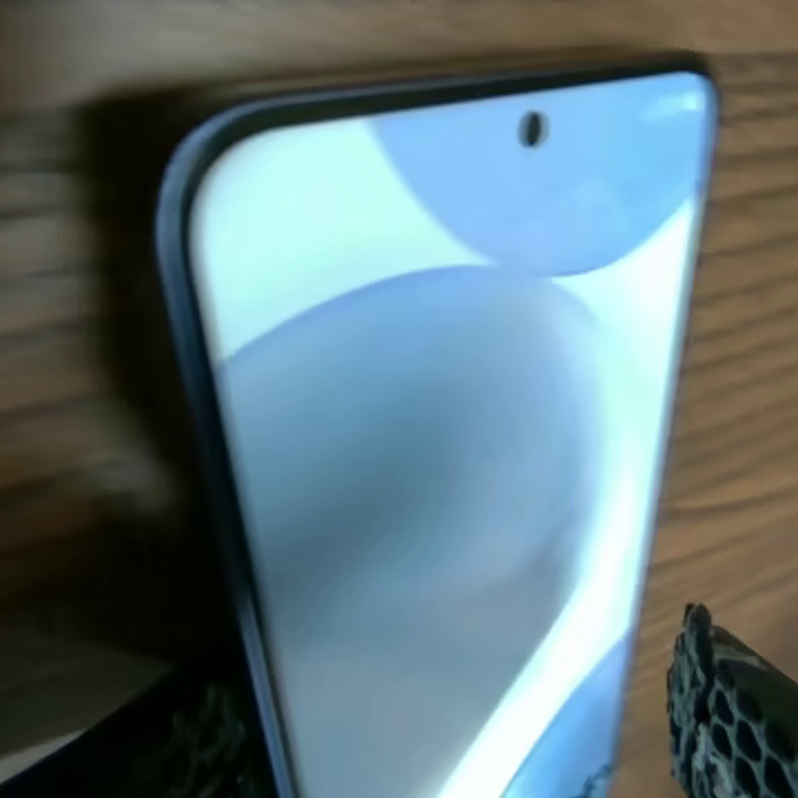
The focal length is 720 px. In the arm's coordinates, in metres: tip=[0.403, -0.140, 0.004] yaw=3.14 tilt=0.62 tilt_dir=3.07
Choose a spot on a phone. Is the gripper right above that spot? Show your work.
Phone: at (428, 231)
Going straight down, the gripper lands at: (452, 629)
Offset right in the picture ≈ -0.001 m
Offset up in the picture ≈ 0.056 m
Picture right, in the arm's axes = (cos(yaw), sin(yaw)) = (cos(3.14), sin(3.14)) = (-1.000, 0.002)
Picture up, in the arm's axes = (-sin(yaw), cos(yaw)) = (-0.002, -1.000)
Move = offset right × picture right + offset up × picture up = -0.001 × (-1.000, 0.002) + 0.056 × (-0.002, -1.000) = (0.001, -0.056) m
Goal = tip + move = (0.403, -0.140) + (0.001, -0.056) = (0.404, -0.196) m
Length of the move = √(0.001² + (-0.056)²) = 0.056 m
Lined up (within 0.02 m)? 0.056 ≥ 0.02, so no
